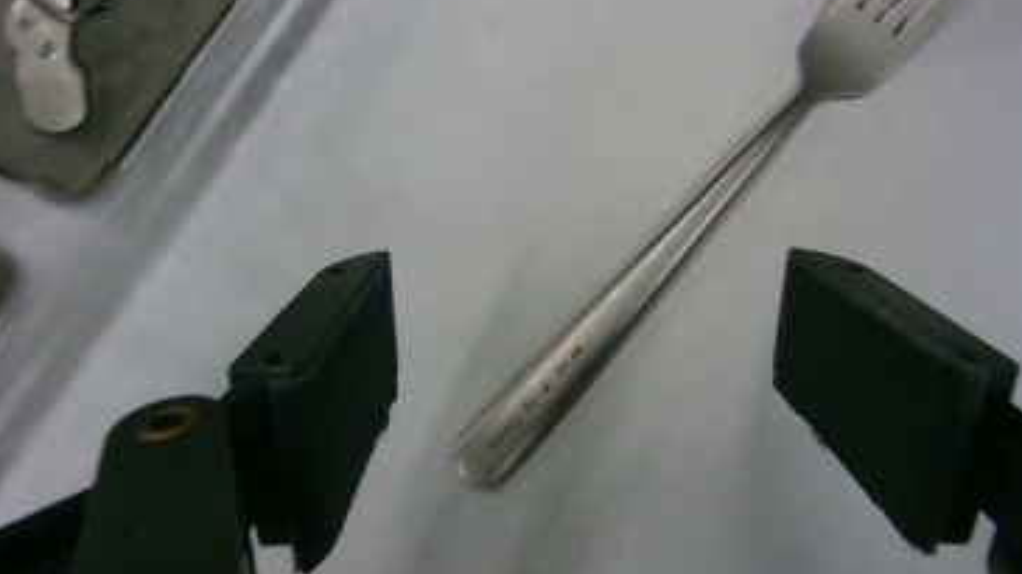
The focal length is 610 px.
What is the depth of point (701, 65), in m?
0.164
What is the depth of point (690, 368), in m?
0.142
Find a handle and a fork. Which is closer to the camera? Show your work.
Handle: pixel (519, 421), depth ≈ 13.6 cm
Fork: pixel (880, 15), depth ≈ 16.8 cm
Compare the depths: 13.6 < 16.8
Closer to the camera: handle
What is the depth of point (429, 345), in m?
0.143
